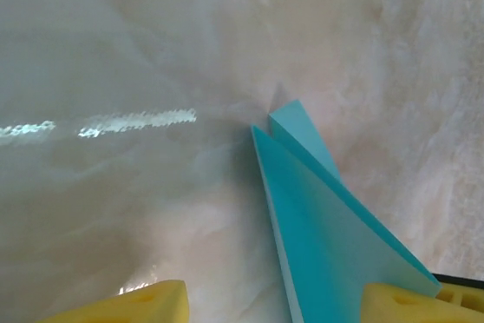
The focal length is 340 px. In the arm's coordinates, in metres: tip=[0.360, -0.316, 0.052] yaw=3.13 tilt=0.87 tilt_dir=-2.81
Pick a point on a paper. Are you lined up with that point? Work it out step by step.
Paper: at (336, 248)
Where the gripper would land if lowered straight down: (199, 260)
Error right in the picture ≈ 0.019 m
Error up in the picture ≈ 0.011 m
Picture right, in the arm's axes = (cos(yaw), sin(yaw)) = (cos(3.13), sin(3.13)) = (-1.000, 0.012)
Picture up, in the arm's axes = (-sin(yaw), cos(yaw)) = (-0.012, -1.000)
Move = error right · picture right + error up · picture up = 0.019 · (-1.000, 0.012) + 0.011 · (-0.012, -1.000) = (-0.019, -0.011) m
Target = tip + move = (0.360, -0.316) + (-0.019, -0.011) = (0.341, -0.327) m
Length of the move = √((-0.019)² + (-0.011)²) = 0.022 m
Lined up (within 0.02 m)? 0.022 ≥ 0.02, so no
